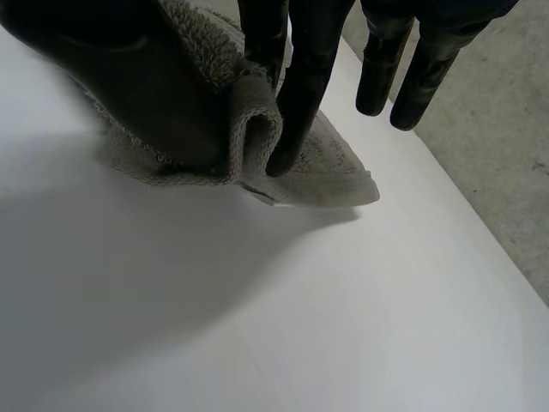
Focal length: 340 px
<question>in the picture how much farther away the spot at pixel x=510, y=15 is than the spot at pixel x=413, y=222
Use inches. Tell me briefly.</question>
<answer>The spot at pixel x=510, y=15 is 4.5 inches farther back.</answer>
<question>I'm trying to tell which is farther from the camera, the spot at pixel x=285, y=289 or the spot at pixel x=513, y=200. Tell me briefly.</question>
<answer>The spot at pixel x=513, y=200.</answer>
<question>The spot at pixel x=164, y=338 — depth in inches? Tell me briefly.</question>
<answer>6.2 inches.</answer>
